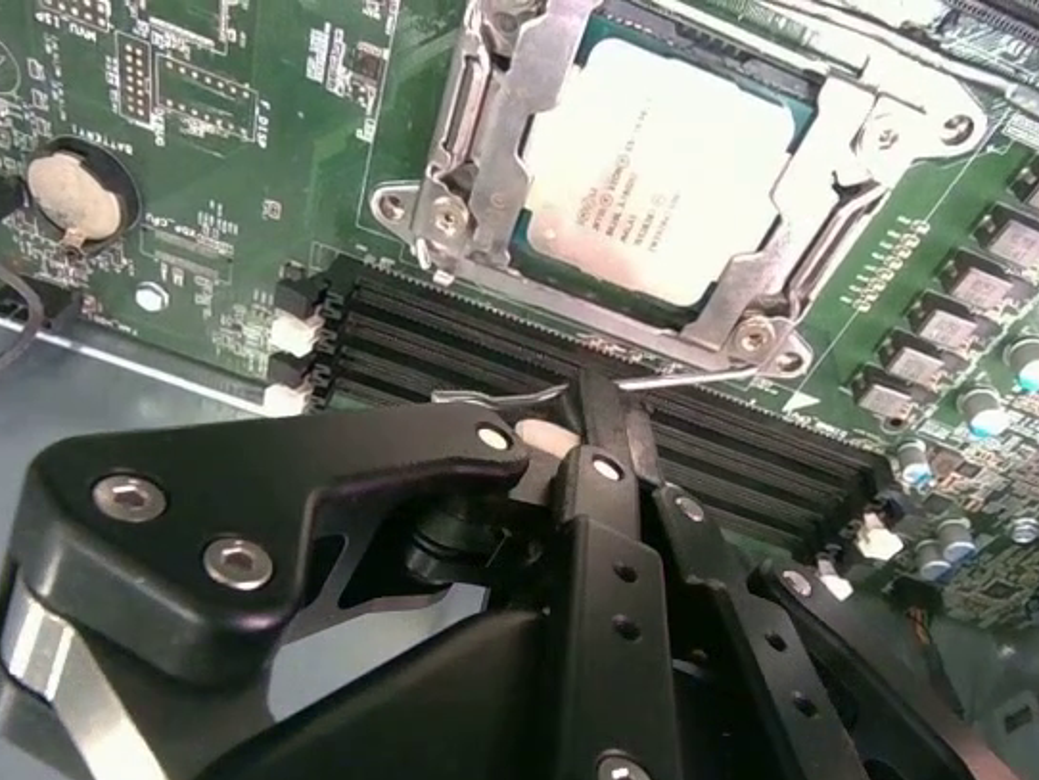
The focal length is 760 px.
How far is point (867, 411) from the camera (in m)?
0.182
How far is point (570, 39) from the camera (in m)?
0.130
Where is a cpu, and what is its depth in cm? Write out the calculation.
Pixel: (656, 173)
Opposite edges: (537, 126), (768, 225)
Apparent size = sqrt((768 - 537)**2 + (225 - 126)**2) = 251 px
Actual size ~ 4.8 cm
Depth = focal length * actual size / apparent size = 760 * 4.8 / 251 = 14.5 cm
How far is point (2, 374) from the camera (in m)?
0.180
